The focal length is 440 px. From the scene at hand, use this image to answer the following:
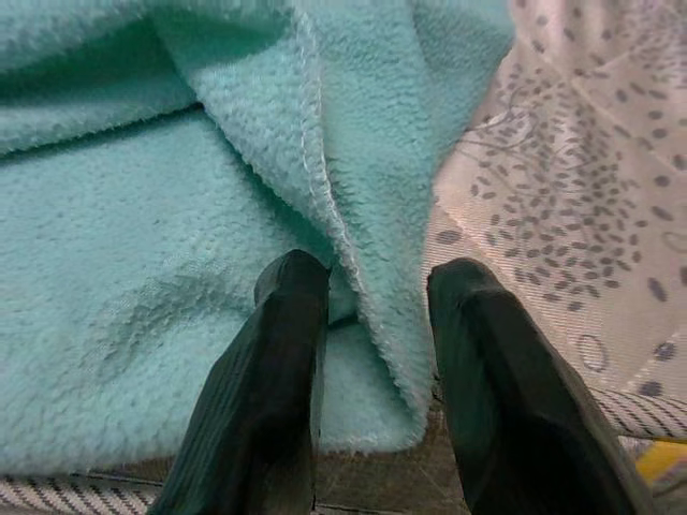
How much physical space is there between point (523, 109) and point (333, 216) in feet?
0.34

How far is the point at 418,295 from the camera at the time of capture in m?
0.11

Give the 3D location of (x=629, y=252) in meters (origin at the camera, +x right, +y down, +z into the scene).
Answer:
(0.088, 0.000, 0.135)

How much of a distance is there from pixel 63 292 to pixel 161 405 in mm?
32

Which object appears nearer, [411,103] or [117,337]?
[117,337]

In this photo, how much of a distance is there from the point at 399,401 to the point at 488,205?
6.8 centimetres

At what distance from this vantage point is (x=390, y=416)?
0.09 meters

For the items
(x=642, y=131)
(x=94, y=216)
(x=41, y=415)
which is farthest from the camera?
(x=642, y=131)

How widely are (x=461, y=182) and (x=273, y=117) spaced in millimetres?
65

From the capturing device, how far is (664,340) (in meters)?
0.12

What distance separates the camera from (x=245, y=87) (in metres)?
0.09

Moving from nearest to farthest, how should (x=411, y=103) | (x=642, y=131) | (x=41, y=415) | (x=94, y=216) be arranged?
(x=41, y=415)
(x=94, y=216)
(x=411, y=103)
(x=642, y=131)

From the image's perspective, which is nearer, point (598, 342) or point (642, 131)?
point (598, 342)

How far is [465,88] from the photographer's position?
14.8 centimetres

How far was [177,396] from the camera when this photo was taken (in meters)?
0.08

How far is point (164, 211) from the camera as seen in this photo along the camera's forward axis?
3.90 inches

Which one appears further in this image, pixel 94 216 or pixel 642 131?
pixel 642 131

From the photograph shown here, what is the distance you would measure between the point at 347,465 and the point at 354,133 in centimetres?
7.4

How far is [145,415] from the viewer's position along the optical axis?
0.08m

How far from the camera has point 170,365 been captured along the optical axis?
0.279 ft

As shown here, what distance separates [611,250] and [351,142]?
8.9 cm

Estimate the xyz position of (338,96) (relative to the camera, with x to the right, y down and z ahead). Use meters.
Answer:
(-0.001, -0.038, 0.105)

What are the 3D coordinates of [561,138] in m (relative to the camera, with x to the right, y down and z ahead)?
(0.076, -0.040, 0.153)
